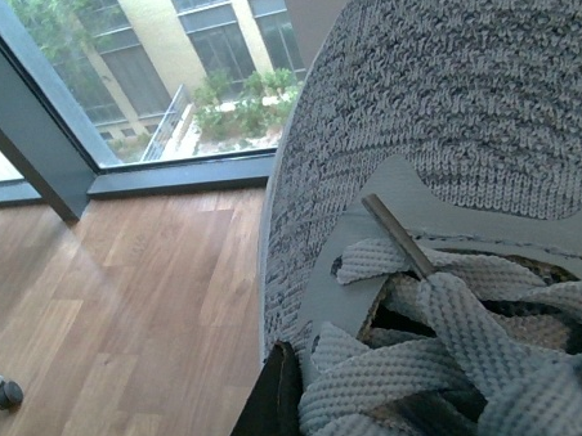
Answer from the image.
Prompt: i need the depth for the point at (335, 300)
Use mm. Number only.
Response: 86

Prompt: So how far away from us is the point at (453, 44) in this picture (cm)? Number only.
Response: 10.3

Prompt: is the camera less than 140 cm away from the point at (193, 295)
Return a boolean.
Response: True

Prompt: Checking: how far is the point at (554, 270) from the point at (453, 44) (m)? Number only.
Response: 0.047

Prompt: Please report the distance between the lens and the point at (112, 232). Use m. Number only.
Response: 1.282

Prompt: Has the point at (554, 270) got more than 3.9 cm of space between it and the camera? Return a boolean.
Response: True

